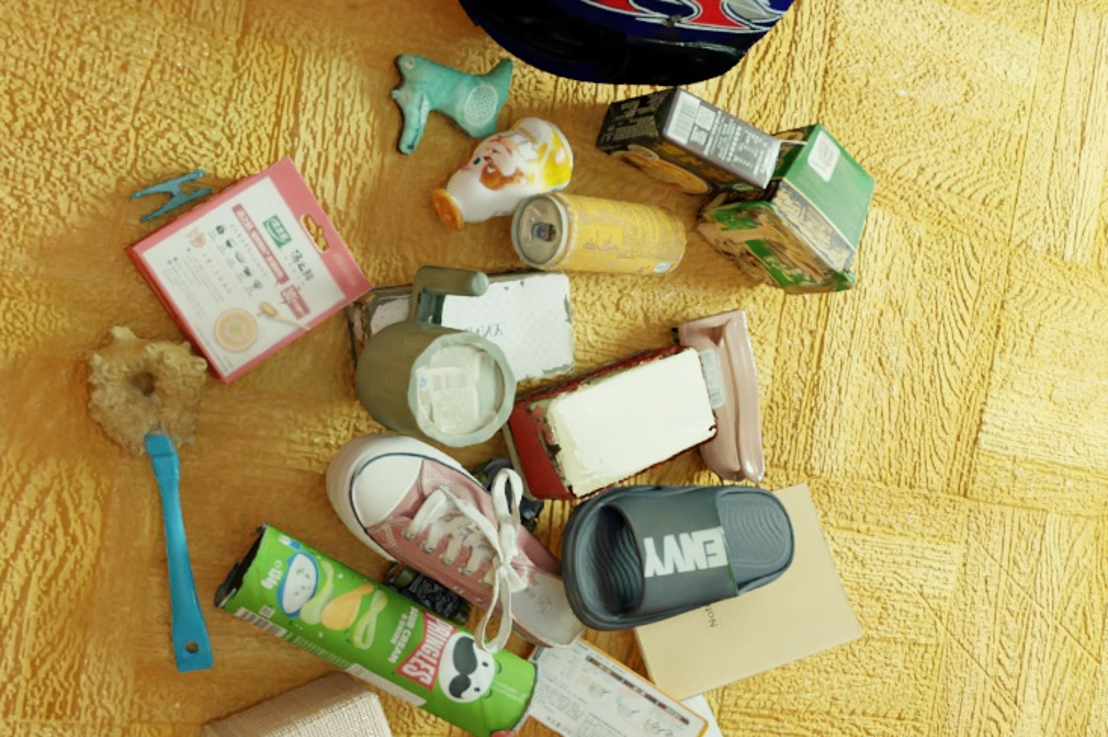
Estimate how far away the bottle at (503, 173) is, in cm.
105.7
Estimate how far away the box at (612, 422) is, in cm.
109.2
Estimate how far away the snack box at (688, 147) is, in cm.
110.8
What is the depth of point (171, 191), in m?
0.961
